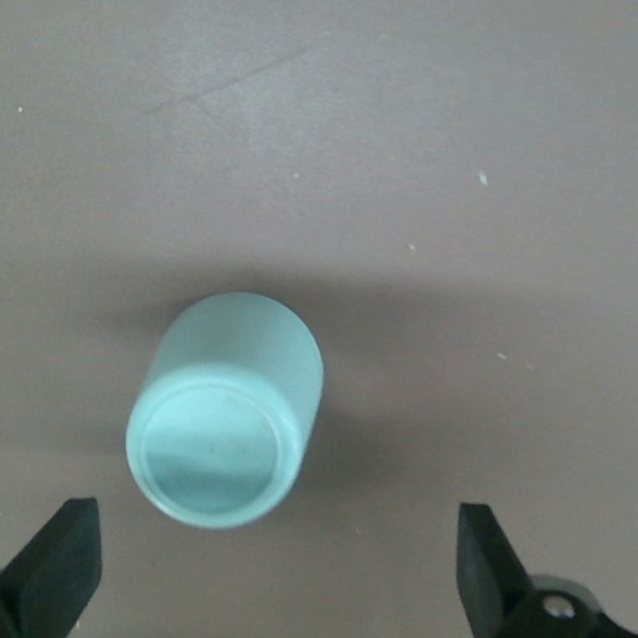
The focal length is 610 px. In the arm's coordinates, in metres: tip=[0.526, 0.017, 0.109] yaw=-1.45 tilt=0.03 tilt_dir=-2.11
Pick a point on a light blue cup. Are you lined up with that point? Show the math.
Light blue cup: at (220, 423)
Going straight down, the gripper lands at: (287, 471)
Error right in the picture ≈ -0.020 m
Error up in the picture ≈ 0.018 m
Picture right, in the arm's axes = (cos(yaw), sin(yaw)) = (cos(-1.45), sin(-1.45)) = (0.121, -0.993)
Picture up, in the arm's axes = (-sin(yaw), cos(yaw)) = (0.993, 0.121)
Move = error right × picture right + error up × picture up = -0.020 × (0.121, -0.993) + 0.018 × (0.993, 0.121) = (0.015, 0.022) m
Goal = tip + move = (0.526, 0.017) + (0.015, 0.022) = (0.541, 0.039) m
Distance to move = √(0.015² + 0.022²) = 0.027 m
Lined up (within 0.02 m)? 0.027 ≥ 0.02, so no
